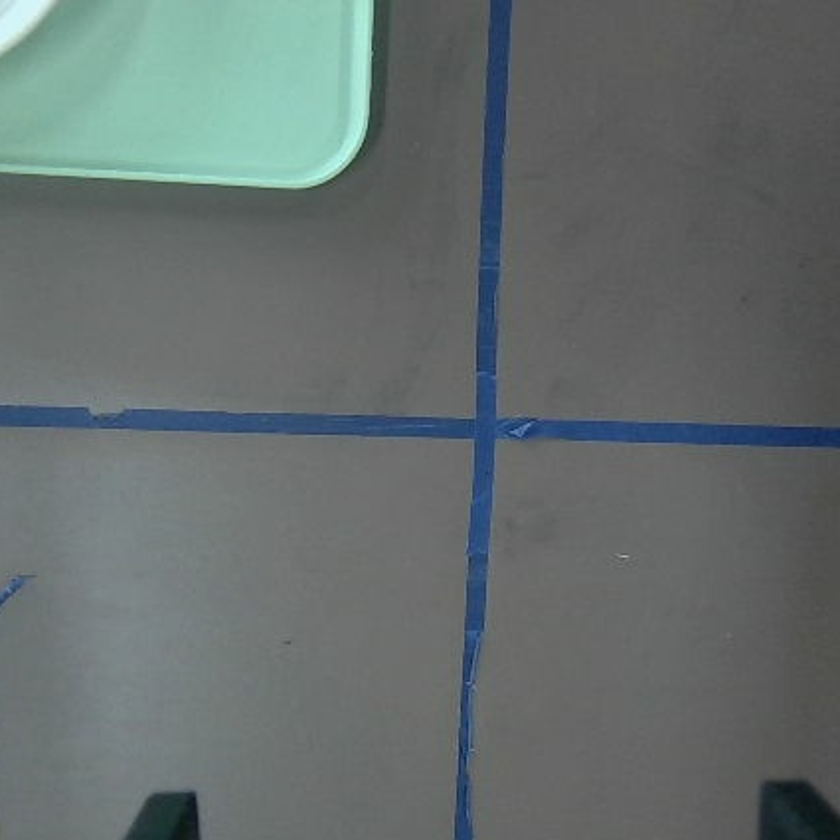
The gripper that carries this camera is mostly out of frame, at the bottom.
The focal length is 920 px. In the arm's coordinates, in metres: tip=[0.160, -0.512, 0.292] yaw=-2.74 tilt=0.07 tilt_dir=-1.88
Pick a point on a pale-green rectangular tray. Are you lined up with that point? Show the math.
Pale-green rectangular tray: at (157, 89)
Spot straight below the gripper: (409, 564)
Gap right in the picture ≈ -0.111 m
Gap up in the picture ≈ 0.223 m
Picture right, in the arm's axes = (cos(yaw), sin(yaw)) = (cos(-2.74), sin(-2.74)) = (-0.920, -0.391)
Picture up, in the arm's axes = (-sin(yaw), cos(yaw)) = (0.391, -0.920)
Move = gap right × picture right + gap up × picture up = -0.111 × (-0.920, -0.391) + 0.223 × (0.391, -0.920) = (0.189, -0.162) m
Goal = tip + move = (0.160, -0.512) + (0.189, -0.162) = (0.349, -0.674) m
Distance to move = √(0.189² + (-0.162)²) = 0.249 m
Lined up (within 0.02 m)? 0.249 ≥ 0.02, so no
